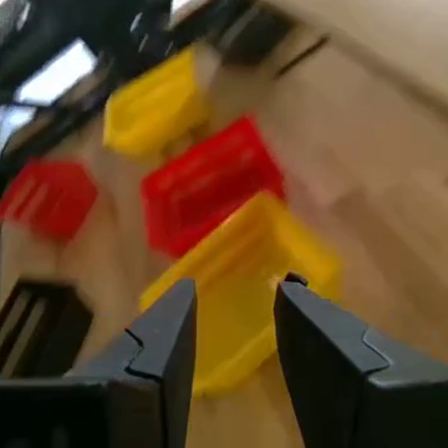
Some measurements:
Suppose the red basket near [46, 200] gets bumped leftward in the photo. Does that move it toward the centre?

no

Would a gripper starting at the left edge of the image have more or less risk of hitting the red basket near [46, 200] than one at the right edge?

more

